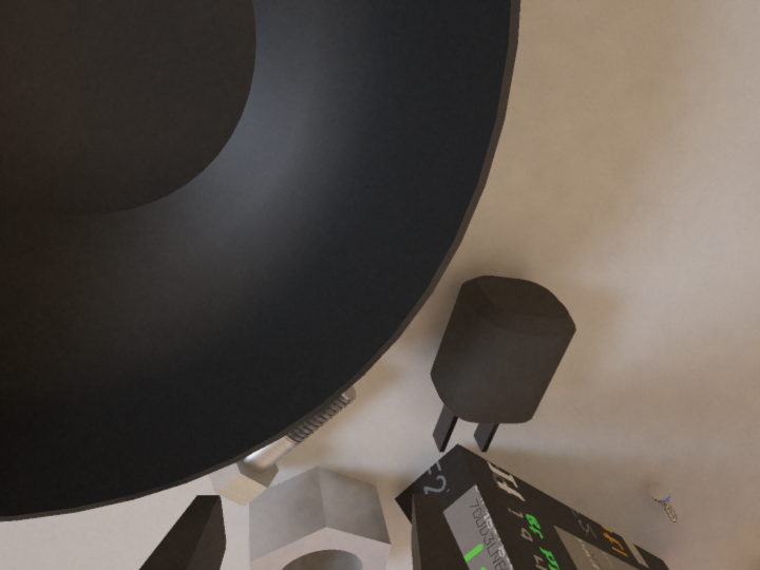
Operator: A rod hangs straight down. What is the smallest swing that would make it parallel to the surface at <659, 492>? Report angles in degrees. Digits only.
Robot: 0
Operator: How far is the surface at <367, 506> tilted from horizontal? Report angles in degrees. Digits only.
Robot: 90
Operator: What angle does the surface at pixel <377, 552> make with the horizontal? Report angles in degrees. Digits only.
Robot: 0
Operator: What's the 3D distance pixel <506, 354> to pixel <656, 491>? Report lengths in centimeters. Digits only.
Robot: 12.6
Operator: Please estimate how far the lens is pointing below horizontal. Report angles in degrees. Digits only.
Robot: 57
